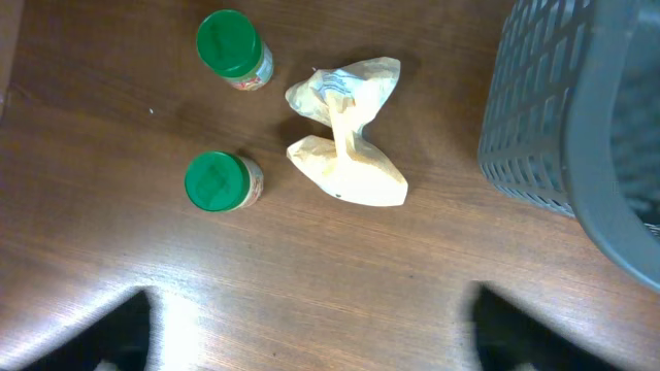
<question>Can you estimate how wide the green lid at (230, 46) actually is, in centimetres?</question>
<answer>About 7.0 cm, judging by the image.</answer>
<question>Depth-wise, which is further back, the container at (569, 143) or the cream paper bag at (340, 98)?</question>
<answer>The cream paper bag, I'd say.</answer>
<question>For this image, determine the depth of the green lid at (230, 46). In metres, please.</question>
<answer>Somewhere near 0.354 m.</answer>
